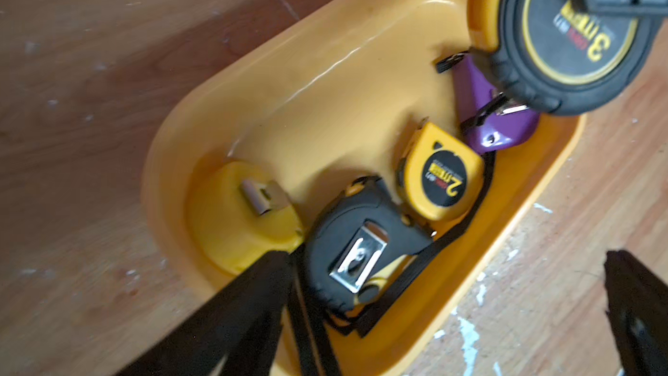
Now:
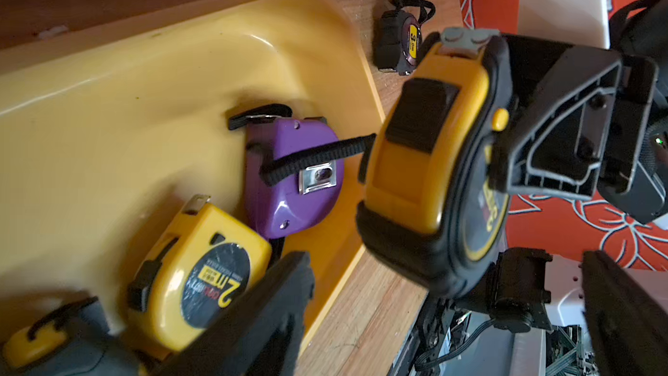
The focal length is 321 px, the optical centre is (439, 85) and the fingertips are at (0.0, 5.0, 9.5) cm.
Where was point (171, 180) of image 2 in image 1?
[409, 110]
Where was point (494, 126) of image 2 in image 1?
out of view
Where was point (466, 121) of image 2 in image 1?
out of view
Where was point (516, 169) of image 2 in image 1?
out of view
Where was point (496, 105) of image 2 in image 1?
out of view
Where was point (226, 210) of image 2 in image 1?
[443, 128]
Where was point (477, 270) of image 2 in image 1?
[577, 95]
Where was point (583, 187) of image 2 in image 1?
out of view
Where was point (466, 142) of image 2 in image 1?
out of view
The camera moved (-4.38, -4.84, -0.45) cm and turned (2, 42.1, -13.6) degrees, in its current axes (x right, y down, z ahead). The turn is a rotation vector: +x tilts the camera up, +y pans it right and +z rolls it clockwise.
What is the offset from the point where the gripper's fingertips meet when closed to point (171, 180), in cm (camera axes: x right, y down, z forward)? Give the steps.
Same point in image 1: (409, 110)
Lens distortion: small
Corrected for the turn = (409, 110) rotated by (-2, -42.1, 13.6) degrees = (81, 87)
Parallax in y = 87 - 180 = -93 px
Pixels from centre = 87 - 85 = 2 px
Depth = (focal length * move down - pixels from centre * move ahead) / parallax = (321 * (-4.84) - 2 * (-0.45)) / (-93) = (-1553.64 - (-0.9)) / (-93) = -1552.74 / (-93) = 16.7 cm
Right of the camera ≈ -14.0 cm
Down from the camera ≈ 4.6 cm
Offset = (right, down, depth) - fingertips = (-14.0, 4.6, 16.7) - (0.0, 5.0, 9.5) = (-14.0, -0.4, 7.2) cm
If I closed now, would that point be between the fingertips? no
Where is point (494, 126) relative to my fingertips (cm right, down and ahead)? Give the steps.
Same point in image 1: out of view, so can't triangulate
Depth by eye ≈ 10.2 cm
Right of the camera = (x - centre x) * depth / focal length = (494 - 439) * 10.2 / 321 = 1.7 cm
Down from the camera = (y - centre y) * depth / focal length = (126 - 85) * 10.2 / 321 = 1.3 cm
Offset = (right, down, depth) - fingertips = (1.7, 1.3, 10.2) - (0.0, 5.0, 9.5) = (1.7, -3.7, 0.7) cm
If I closed now, would that point be between the fingertips? no
